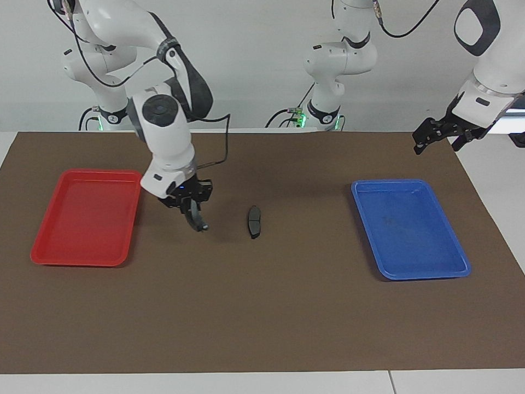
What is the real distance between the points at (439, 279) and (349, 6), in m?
0.82
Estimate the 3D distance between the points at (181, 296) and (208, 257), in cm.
13.1
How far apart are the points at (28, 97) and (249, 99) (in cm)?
120.6
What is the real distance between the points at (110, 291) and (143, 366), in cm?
21.1
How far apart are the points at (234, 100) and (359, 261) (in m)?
1.25
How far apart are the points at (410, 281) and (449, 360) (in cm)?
19.9
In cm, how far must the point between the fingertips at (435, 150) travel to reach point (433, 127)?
11.8
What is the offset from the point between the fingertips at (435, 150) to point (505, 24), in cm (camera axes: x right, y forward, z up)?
-4.6, -24.6, 16.5
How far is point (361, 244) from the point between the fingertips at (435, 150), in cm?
32.9
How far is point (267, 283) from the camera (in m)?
0.91
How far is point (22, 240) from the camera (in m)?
0.97
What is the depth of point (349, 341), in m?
0.83
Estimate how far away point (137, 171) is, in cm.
112.7
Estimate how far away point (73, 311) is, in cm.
85.7
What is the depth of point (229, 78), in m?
1.77
